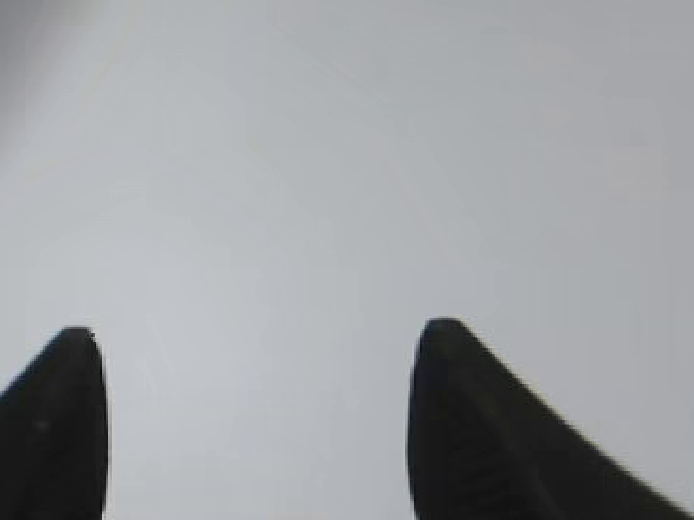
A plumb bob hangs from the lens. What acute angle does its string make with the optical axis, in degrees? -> 30°
